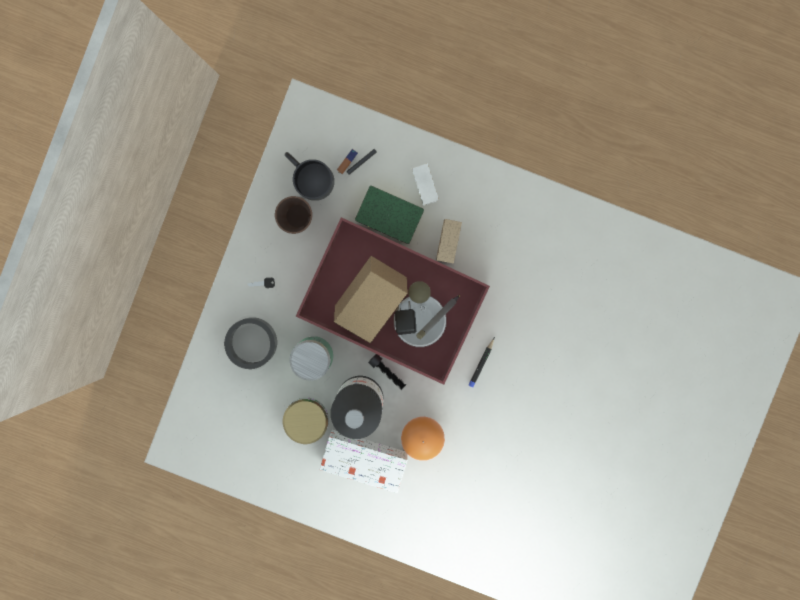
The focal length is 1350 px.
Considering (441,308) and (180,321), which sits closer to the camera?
(441,308)

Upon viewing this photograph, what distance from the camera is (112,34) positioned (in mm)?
2225

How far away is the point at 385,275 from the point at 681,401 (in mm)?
615

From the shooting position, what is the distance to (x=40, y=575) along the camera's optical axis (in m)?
3.354

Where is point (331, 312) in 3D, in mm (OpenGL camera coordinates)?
(-129, -24, -2547)

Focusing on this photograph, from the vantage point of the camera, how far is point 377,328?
2.470 metres

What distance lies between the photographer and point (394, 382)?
2540 millimetres

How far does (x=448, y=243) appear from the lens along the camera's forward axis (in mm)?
2459

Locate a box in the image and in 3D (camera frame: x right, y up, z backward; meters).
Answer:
(364, 461), at (-0.065, -0.293, -2.460)

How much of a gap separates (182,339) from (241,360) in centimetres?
83.1

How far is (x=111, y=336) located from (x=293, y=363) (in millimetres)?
930

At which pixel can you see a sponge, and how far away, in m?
[389, 214], 2.517 m

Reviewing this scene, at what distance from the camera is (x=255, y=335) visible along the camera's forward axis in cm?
255.2

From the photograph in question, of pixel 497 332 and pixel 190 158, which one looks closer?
pixel 497 332

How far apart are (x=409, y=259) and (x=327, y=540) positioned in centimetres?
106.7

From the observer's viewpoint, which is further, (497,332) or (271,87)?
(271,87)

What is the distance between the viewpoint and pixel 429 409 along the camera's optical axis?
2.556m

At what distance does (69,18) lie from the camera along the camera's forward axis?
3303 millimetres

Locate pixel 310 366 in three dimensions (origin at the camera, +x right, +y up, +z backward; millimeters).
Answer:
(-162, -120, -2443)
